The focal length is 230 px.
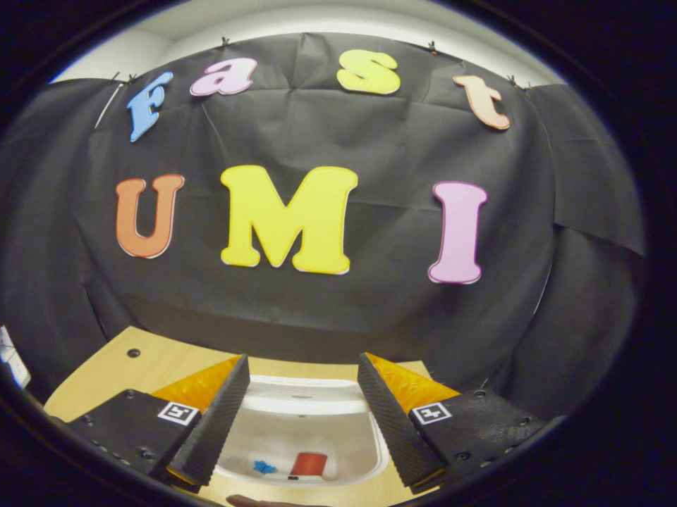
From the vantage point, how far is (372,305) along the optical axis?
0.585m

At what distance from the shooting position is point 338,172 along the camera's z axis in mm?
516

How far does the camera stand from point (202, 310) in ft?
1.862

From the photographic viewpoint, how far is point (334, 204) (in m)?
0.531

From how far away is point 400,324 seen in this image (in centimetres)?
60.1

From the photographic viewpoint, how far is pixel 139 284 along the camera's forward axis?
52.7cm

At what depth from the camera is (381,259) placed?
55.9 cm

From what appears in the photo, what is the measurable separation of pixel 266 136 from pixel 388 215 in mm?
381

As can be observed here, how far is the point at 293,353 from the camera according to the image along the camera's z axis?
620mm

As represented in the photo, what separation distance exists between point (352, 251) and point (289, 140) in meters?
0.357

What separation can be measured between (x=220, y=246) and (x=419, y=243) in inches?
20.38

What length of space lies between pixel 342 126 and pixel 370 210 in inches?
10.30

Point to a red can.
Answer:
(307, 463)

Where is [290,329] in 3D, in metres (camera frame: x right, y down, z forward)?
(-0.132, 0.245, 0.595)

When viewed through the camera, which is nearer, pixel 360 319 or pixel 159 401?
pixel 159 401

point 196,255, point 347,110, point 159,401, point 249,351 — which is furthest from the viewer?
point 249,351

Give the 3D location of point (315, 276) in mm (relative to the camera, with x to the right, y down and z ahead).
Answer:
(-57, 66, 569)

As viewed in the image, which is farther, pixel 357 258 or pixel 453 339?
pixel 453 339
